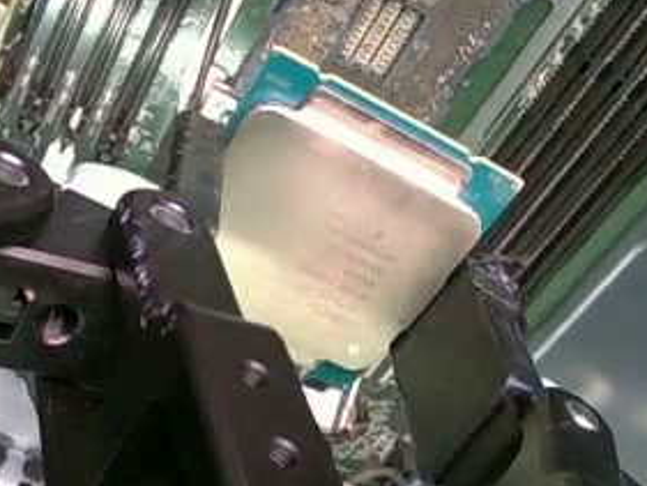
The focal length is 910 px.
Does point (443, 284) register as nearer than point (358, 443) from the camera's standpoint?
Yes

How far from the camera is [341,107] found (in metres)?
0.14

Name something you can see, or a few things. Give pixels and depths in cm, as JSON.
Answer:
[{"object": "cpu", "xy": [344, 247], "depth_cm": 14.7}]

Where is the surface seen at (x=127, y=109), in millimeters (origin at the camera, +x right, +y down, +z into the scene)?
(-50, -34, 231)

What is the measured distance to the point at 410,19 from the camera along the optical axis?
0.22 meters

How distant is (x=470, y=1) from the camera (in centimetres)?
21.9

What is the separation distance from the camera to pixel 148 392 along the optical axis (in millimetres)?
89

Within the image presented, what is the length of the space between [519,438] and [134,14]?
0.14 metres

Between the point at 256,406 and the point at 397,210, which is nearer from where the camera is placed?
the point at 256,406

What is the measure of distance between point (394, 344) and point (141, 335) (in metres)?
0.07

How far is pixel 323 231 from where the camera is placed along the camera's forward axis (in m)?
0.14

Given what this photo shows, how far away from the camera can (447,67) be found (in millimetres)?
228

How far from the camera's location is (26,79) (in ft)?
0.73

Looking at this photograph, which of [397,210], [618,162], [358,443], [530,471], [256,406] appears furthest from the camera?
[358,443]

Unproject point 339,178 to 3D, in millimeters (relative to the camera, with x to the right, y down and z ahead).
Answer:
(2, -10, 140)

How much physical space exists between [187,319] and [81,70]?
15.2cm

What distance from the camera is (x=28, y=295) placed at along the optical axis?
0.10 meters

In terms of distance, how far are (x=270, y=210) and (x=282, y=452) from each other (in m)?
0.07
